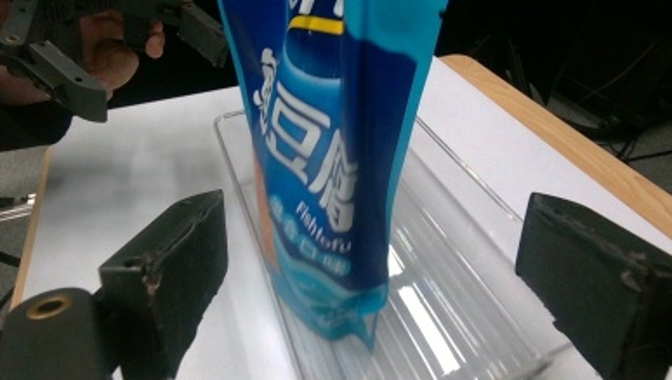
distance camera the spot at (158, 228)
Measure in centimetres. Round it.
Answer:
8 centimetres
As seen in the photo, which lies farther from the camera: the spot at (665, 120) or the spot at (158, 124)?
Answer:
the spot at (665, 120)
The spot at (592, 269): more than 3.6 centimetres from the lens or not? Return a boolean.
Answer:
true
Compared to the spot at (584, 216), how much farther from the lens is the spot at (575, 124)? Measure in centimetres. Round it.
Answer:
135 centimetres
